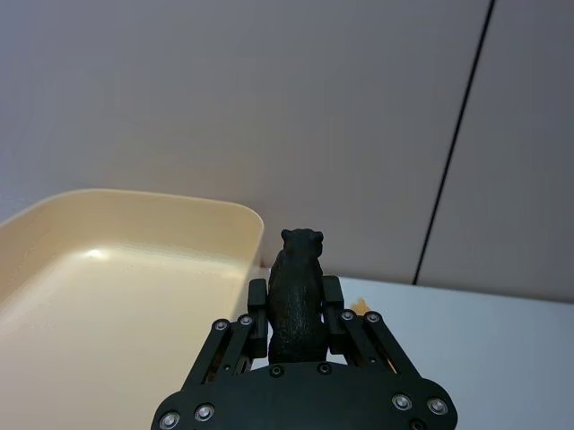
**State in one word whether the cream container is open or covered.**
Open

**So how far away from us is the black bear near (x=293, y=270) in this picture? No need to be exact. Answer in a sentence.**
From the look of it, the black bear near (x=293, y=270) is 16 cm from the camera.

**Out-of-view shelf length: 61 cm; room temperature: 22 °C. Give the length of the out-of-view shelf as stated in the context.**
61 cm

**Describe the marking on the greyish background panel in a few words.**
A thin, slanted dark line

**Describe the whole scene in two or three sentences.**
A black gripper holds a small dark animal figurine, which looks like a bear, between its two fingers. To the left is a large cream-coloured container, and a white surface extends to the right. Behind them is a plain greyish wall or panel with a thin dark line running down it.

